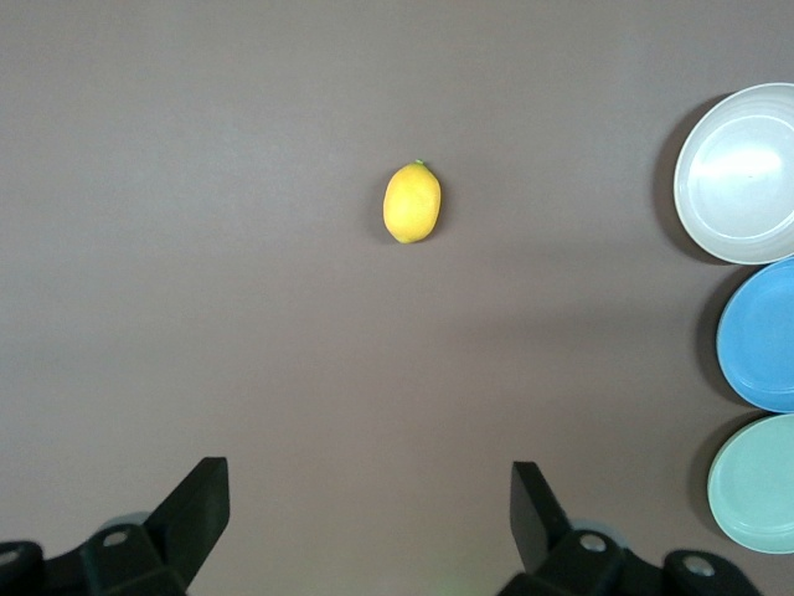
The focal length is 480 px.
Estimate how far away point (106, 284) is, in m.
0.60
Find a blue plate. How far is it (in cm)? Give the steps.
Pixel: (762, 335)
Edges: (754, 275), (754, 405)
Span in pixels = 405 - 275 = 130 px
Physical span ≈ 16.3 cm
Depth = focal length · physical span / span in pixels = 480 · 16.3 / 130 = 60.2 cm
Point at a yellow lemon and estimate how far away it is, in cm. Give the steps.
Pixel: (413, 203)
Edges: (405, 244), (419, 161)
Span in pixels = √((419 - 405)² + (244 - 161)²) = 84 px
Physical span ≈ 9.3 cm
Depth = focal length · physical span / span in pixels = 480 · 9.3 / 84 = 53.1 cm
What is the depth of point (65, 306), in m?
0.60
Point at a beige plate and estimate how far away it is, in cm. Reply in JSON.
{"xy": [742, 174], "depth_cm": 54.9}
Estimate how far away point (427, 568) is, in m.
0.66
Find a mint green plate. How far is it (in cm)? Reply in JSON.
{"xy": [757, 486], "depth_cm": 61.6}
